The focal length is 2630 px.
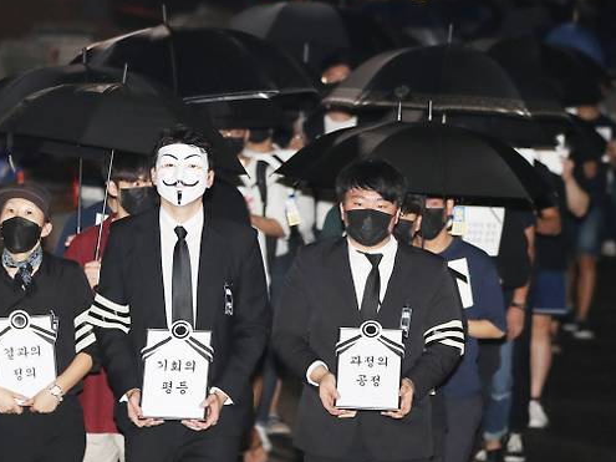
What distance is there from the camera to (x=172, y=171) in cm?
994

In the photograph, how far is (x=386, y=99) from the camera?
13.9 meters

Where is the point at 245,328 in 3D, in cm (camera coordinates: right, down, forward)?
(-24, 37, 1007)

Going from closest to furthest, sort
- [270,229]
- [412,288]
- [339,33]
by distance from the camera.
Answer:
[412,288], [270,229], [339,33]

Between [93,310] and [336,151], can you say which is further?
[336,151]

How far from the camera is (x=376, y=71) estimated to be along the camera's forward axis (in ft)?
47.1

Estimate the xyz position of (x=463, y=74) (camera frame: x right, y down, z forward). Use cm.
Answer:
(83, -83, 1398)

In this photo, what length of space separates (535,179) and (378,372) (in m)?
2.95

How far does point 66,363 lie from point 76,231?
197 cm

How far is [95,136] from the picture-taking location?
36.5 feet

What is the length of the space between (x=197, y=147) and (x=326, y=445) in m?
1.23

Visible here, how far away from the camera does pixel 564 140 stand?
676 inches

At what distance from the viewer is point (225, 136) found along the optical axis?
14620 mm

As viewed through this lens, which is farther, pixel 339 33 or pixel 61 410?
pixel 339 33

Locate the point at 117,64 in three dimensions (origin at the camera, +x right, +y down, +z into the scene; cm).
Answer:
(-106, -92, 1459)

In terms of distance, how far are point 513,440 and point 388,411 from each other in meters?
6.26

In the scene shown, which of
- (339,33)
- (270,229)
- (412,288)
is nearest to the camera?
(412,288)

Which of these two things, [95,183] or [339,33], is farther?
[339,33]

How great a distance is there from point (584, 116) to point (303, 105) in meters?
2.23

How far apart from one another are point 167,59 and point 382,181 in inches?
187

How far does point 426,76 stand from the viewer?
1403cm

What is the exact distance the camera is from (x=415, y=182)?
37.7 ft

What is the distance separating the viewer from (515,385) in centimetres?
1541
